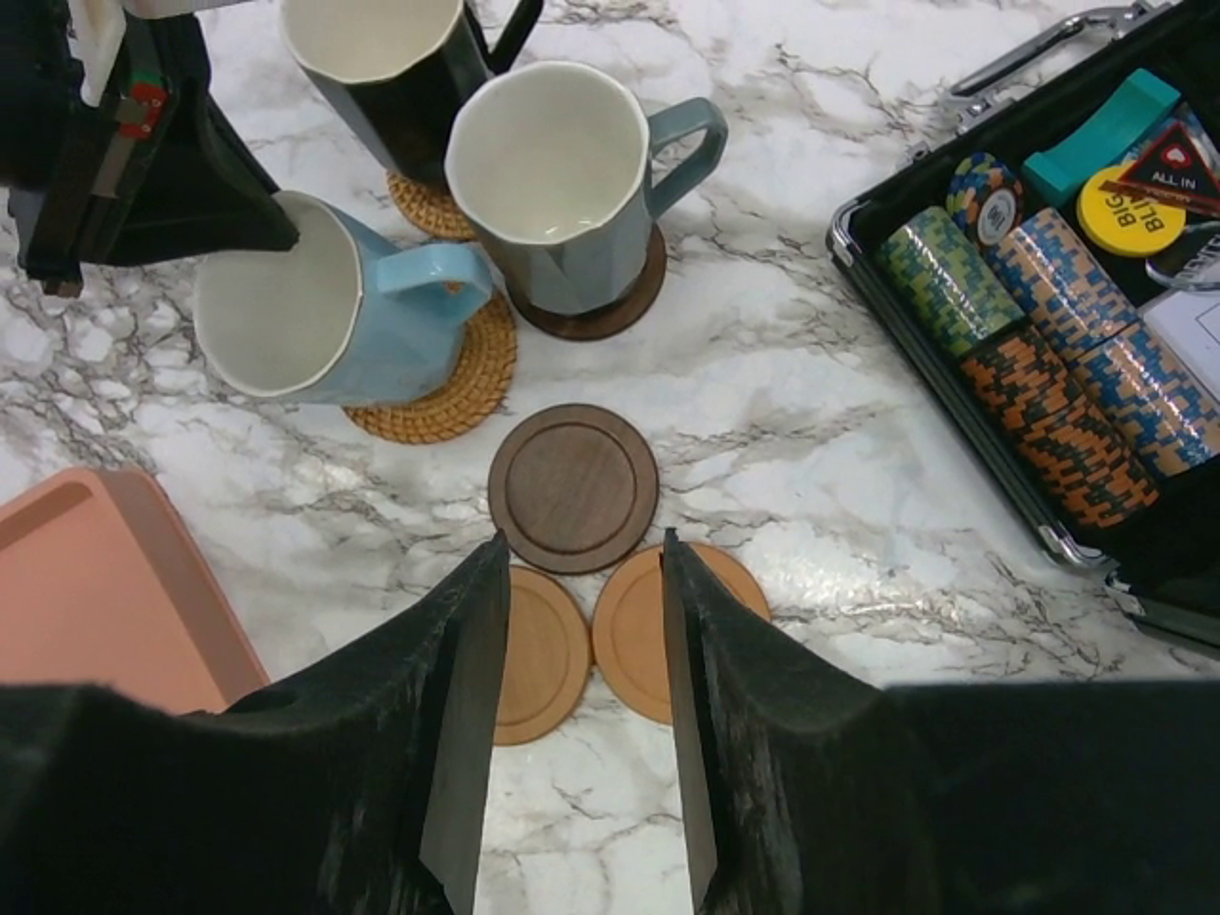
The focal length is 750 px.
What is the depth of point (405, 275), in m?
0.295
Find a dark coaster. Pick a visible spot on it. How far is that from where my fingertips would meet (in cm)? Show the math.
Where the fingertips would meet: at (584, 560), depth ≈ 14.9 cm
Dark coaster: at (574, 485), depth ≈ 39.2 cm
Ahead = object depth − fingertip depth = 39.2 − 14.9 = 24.3 cm
Right of the fingertips ≈ -1.5 cm
Down from the fingertips ≈ -0.7 cm
Distance = √(ahead² + right² + down²) = √(24.3² + (-1.5)² + (-0.7)²) = 24.4 cm
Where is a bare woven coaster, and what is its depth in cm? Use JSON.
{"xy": [429, 208], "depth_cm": 42.8}
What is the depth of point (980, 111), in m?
0.381
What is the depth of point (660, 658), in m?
0.373
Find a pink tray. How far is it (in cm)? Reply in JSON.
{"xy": [111, 599], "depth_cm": 39.5}
